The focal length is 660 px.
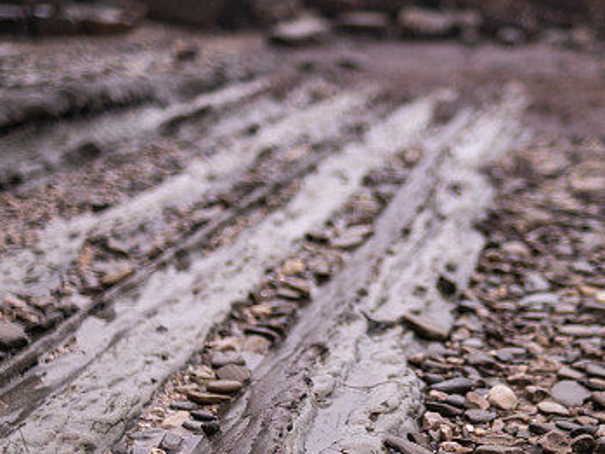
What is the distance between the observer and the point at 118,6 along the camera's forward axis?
12.8 meters

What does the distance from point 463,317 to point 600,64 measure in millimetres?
9262

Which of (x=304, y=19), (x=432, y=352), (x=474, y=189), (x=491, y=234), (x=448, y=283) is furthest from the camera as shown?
(x=304, y=19)

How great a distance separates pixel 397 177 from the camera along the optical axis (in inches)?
220

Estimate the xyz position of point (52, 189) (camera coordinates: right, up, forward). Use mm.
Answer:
(-1708, 250, 5104)

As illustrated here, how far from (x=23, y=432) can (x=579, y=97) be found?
8.19m

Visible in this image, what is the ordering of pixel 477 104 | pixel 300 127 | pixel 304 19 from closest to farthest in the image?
1. pixel 300 127
2. pixel 477 104
3. pixel 304 19

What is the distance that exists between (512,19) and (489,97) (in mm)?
6272

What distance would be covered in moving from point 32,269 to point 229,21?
32.0 feet

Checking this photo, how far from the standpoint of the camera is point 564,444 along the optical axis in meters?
2.36

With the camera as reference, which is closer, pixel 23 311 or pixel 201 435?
pixel 201 435

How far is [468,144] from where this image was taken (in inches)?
262

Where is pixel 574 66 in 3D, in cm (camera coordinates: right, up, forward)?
(467, 276, 1088)

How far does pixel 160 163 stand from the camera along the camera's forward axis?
5744mm

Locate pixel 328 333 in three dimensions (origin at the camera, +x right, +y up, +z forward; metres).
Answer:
(0.14, -0.52, 3.23)

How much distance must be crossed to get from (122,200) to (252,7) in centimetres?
904

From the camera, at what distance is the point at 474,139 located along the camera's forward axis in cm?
683

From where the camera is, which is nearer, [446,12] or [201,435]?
[201,435]

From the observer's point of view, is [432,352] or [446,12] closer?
[432,352]

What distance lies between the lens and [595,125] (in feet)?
24.3

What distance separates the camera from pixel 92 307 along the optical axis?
11.5ft

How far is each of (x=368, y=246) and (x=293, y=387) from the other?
1.66 meters

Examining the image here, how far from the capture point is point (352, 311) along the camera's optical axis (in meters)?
3.43
